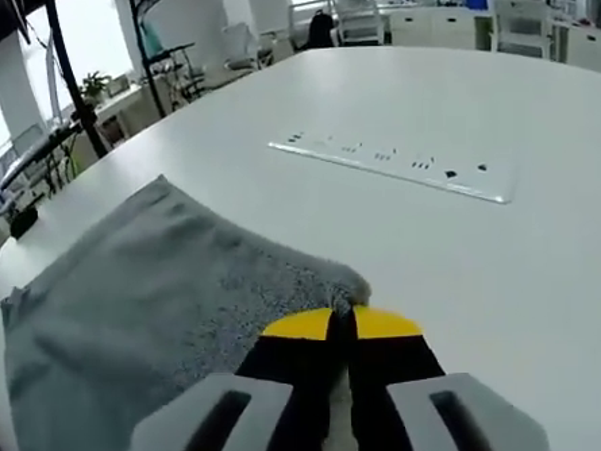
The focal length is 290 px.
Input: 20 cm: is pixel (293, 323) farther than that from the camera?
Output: No.
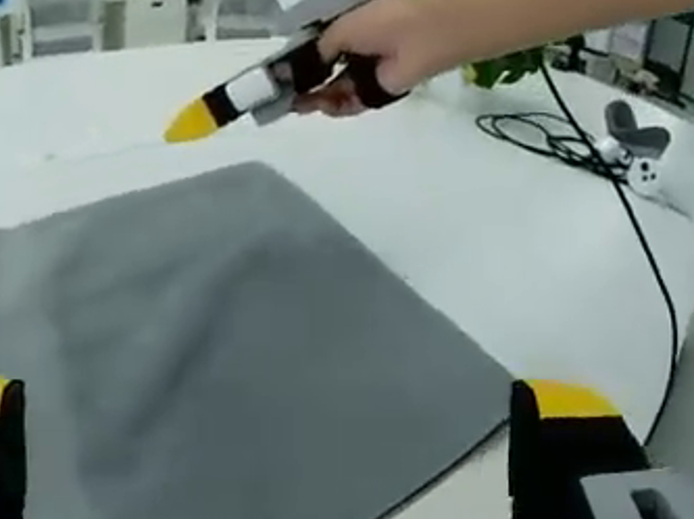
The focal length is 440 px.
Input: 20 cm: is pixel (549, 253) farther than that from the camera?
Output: Yes.
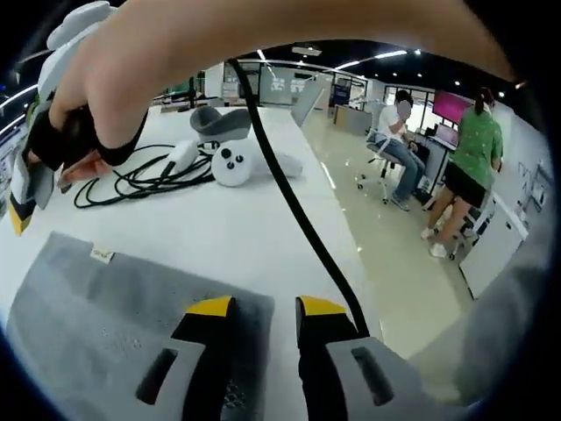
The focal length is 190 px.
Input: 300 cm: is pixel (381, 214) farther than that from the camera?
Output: No.
